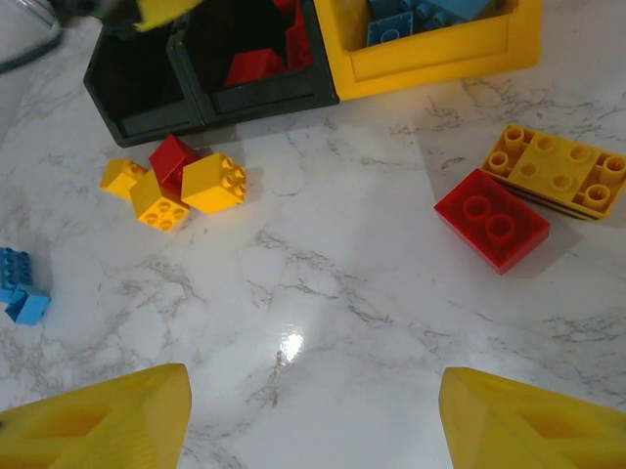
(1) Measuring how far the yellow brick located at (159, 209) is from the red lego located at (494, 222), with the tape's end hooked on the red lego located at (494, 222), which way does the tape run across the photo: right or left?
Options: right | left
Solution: left
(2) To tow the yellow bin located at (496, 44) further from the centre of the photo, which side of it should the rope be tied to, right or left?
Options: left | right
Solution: right
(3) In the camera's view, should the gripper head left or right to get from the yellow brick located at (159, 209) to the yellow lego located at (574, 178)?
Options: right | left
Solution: right
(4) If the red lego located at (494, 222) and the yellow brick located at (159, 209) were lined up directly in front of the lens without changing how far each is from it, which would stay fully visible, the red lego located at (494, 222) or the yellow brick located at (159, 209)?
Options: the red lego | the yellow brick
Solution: the red lego
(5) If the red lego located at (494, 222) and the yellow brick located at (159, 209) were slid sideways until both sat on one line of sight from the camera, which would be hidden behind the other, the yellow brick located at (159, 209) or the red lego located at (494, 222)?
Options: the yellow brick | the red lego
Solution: the yellow brick
